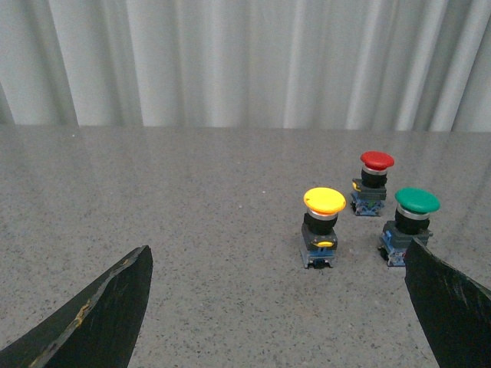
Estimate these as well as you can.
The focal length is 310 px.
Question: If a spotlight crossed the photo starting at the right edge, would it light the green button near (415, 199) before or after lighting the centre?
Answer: before

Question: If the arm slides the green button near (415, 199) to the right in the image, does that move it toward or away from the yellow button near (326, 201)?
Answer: away from

